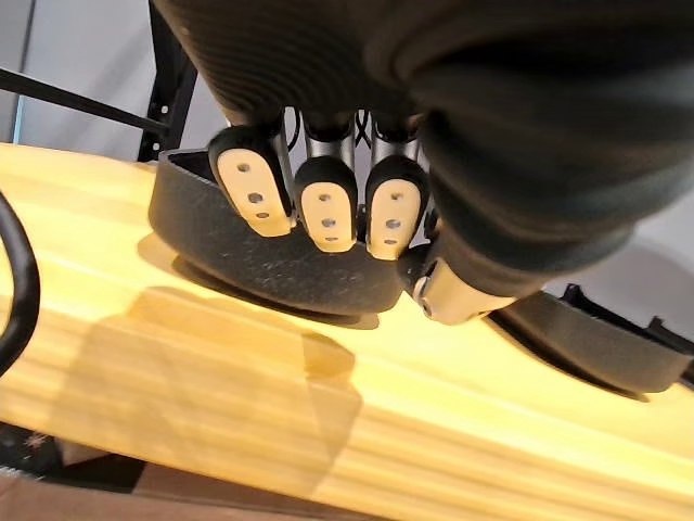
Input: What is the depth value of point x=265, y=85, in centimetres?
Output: 7.3 cm.
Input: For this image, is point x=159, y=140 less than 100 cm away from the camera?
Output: Yes.
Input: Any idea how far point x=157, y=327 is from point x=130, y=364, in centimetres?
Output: 1.2 cm.
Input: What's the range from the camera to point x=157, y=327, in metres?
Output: 0.102 m.
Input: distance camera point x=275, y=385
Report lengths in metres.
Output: 0.102 m.
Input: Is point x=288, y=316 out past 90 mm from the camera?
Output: Yes.
